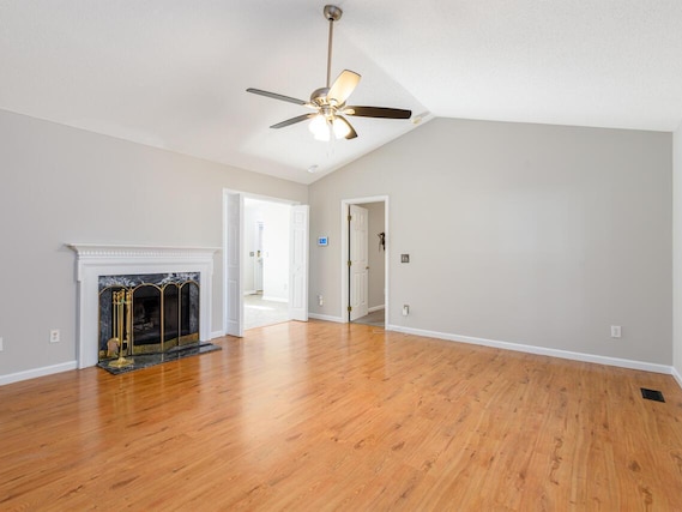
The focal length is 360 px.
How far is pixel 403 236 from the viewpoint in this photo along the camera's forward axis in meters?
5.73

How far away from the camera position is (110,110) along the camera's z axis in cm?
356

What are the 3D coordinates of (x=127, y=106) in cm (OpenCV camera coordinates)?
(-219, -153, 354)

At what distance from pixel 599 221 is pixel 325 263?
4.08 metres

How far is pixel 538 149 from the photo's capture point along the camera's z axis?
15.2ft

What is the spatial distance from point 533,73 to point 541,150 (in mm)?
1679

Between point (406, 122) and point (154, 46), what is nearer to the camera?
point (154, 46)

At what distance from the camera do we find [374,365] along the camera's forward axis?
4.10m

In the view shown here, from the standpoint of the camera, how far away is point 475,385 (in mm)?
3542

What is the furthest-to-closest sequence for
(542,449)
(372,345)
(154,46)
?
(372,345)
(154,46)
(542,449)

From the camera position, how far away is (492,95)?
12.9 feet

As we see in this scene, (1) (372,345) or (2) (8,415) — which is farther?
(1) (372,345)

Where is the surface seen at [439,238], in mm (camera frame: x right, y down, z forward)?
(1459, -268, 5403)

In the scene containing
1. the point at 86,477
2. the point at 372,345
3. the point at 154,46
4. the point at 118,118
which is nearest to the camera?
the point at 86,477

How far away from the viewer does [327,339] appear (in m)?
5.21

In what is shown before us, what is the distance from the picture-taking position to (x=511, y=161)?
15.8ft

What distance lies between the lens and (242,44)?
122 inches

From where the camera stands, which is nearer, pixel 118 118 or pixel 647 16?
pixel 647 16

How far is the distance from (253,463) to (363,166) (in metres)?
4.98

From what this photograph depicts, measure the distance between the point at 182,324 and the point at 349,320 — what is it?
290 cm

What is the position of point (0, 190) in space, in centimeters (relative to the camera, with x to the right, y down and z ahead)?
(-320, -62, 319)

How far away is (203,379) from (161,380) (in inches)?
16.1

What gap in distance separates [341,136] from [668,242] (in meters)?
3.71
